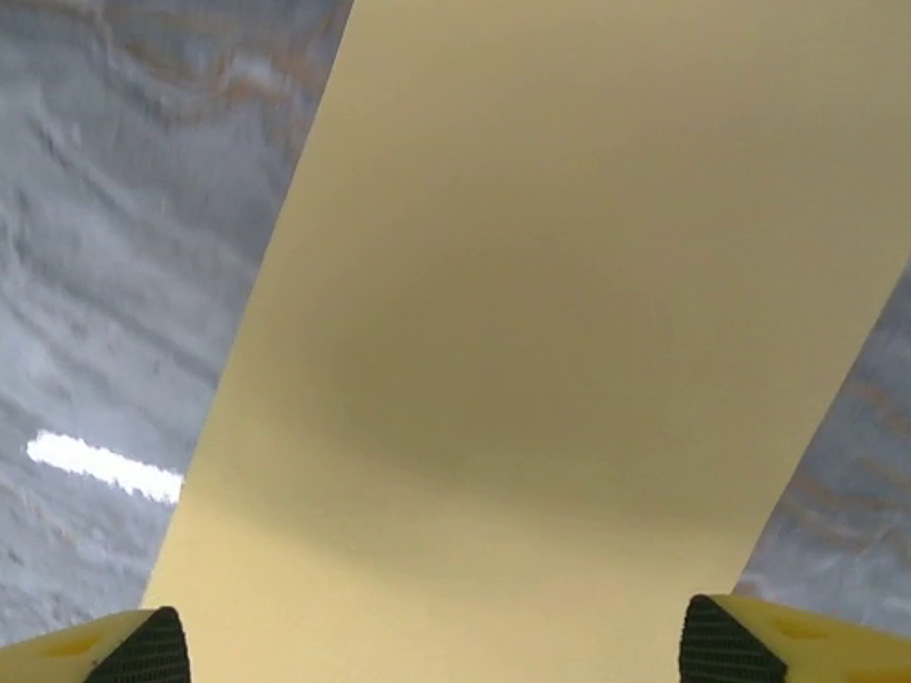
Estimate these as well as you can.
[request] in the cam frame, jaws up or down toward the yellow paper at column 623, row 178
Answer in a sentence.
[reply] Shift up, then it points at the yellow paper at column 623, row 178.
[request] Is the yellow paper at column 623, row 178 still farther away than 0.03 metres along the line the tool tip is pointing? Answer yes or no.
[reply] Yes
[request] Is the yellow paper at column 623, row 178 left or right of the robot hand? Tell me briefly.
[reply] Right, judging by the image.
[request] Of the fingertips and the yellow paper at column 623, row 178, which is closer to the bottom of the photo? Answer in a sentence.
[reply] The fingertips are nearer the bottom of the photo than the yellow paper at column 623, row 178.
